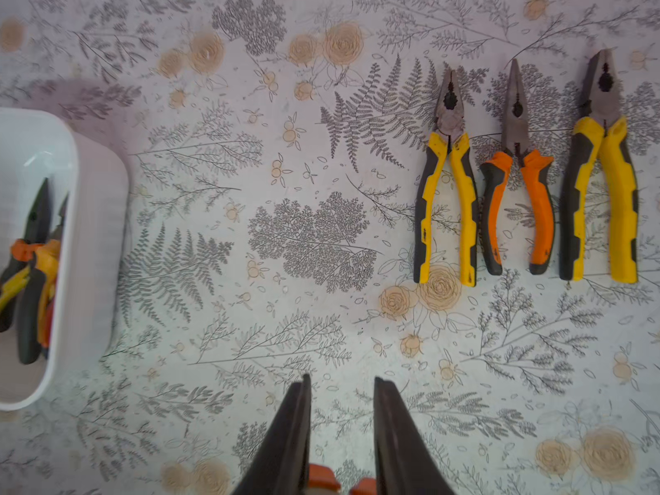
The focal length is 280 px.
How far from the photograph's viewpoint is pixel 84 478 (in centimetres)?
31.9

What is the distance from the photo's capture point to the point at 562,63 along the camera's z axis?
24.0 centimetres

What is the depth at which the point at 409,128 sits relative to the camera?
10.42 inches

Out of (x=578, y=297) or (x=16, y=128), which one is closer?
(x=578, y=297)

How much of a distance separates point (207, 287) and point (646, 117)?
0.431 meters

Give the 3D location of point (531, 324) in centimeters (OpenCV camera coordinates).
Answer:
(17.8, 6.3, 24.1)

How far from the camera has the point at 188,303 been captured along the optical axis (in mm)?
303

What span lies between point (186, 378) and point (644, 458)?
1.369 feet

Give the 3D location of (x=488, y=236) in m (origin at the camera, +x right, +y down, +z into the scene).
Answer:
(0.138, -0.009, 0.237)

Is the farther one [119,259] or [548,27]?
[119,259]

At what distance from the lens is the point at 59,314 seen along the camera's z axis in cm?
24.5

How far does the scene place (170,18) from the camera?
32.8 cm

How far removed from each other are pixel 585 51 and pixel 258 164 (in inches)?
12.58

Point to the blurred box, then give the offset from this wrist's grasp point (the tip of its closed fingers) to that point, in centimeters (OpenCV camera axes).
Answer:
[93,257], offset (-23.0, -4.0, 17.8)

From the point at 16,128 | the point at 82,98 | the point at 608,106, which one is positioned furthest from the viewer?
the point at 82,98

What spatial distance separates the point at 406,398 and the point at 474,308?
0.101 m

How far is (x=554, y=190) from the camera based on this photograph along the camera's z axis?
0.239 m

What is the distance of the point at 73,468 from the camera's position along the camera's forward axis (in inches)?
12.68
